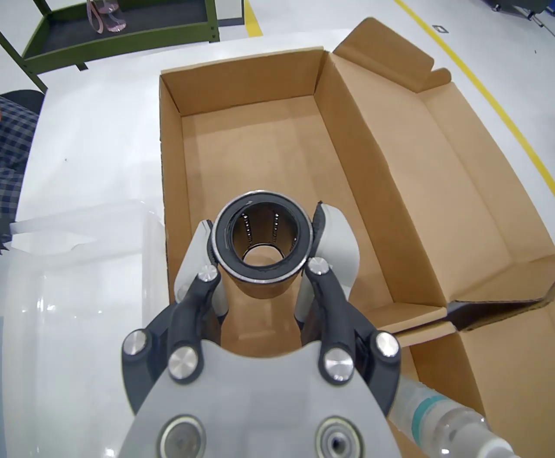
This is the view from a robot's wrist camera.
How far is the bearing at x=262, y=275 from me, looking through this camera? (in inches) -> Approx. 3.8 inches
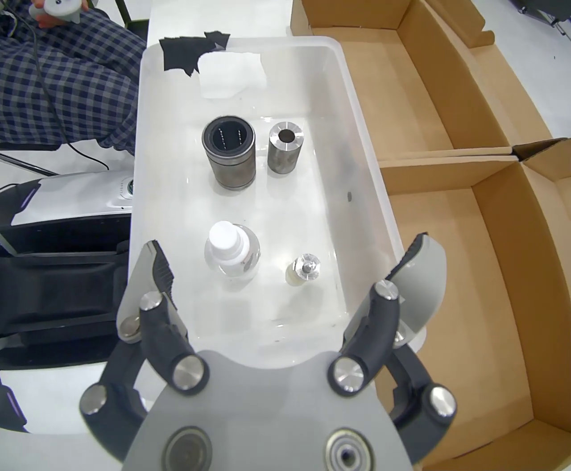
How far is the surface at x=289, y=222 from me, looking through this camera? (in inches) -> Approx. 10.3 inches
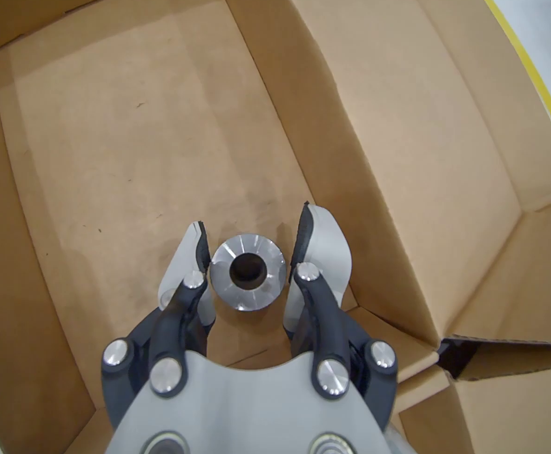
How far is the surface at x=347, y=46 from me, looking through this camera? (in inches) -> Approx. 4.5 inches
